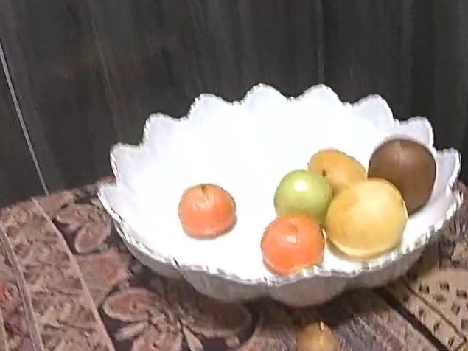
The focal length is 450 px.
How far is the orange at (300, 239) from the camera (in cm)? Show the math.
True size ≈ 4.6 cm
Endpoints: (262, 253), (322, 232)
Size in pixels = √((322 - 262)² + (253 - 232)²) = 64 px
Distance = focal length · true size / size in pixels = 450 · 4.6 / 64 = 32.3 cm
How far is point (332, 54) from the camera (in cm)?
62.6
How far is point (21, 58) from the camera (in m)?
0.444
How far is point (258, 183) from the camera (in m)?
0.428
